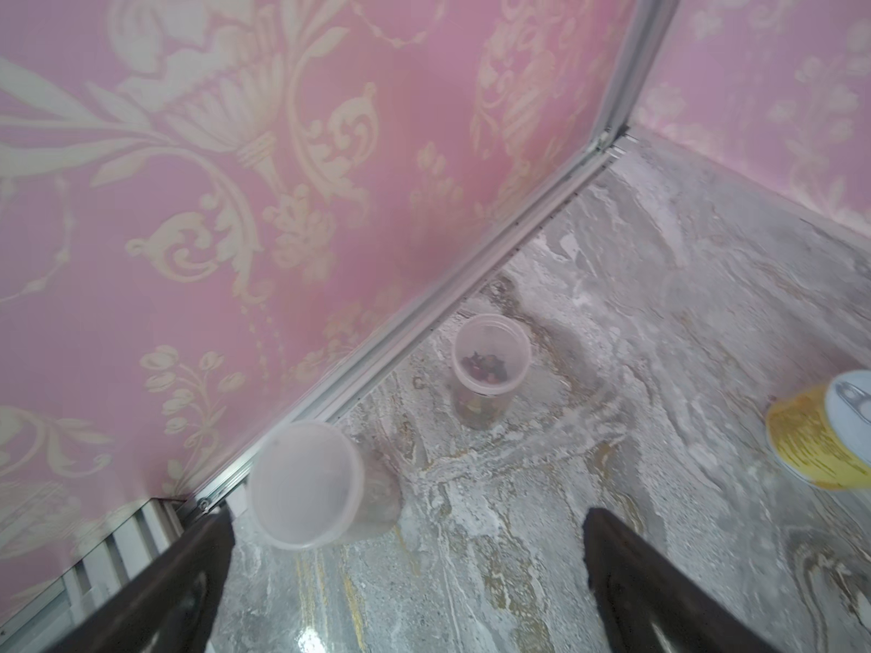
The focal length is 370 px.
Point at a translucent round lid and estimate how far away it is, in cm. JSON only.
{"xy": [307, 472], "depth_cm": 17.7}
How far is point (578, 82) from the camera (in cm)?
43.4
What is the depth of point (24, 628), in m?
0.32
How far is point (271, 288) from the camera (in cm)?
29.5
